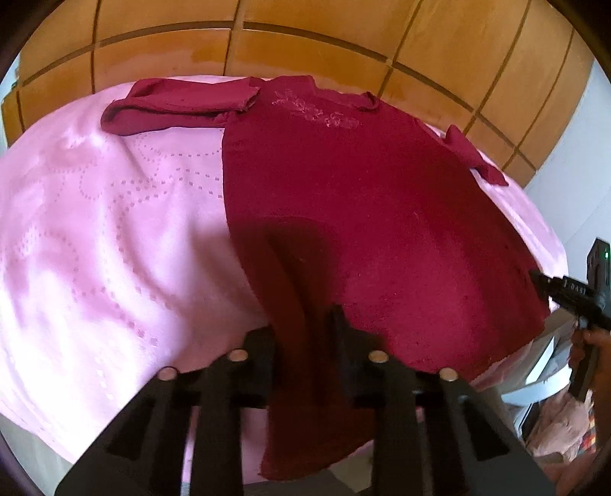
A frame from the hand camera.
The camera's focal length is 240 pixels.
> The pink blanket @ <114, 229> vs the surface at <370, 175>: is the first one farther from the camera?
no
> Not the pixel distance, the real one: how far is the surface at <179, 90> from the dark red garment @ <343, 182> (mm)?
253 mm
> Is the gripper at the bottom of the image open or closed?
It is open.
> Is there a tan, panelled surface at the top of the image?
Yes, a tan, panelled surface is visible at the top of the image.
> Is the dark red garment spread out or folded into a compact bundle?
The dark red garment is mostly spread out.
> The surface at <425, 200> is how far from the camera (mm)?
211 mm
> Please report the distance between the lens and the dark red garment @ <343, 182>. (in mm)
190 mm
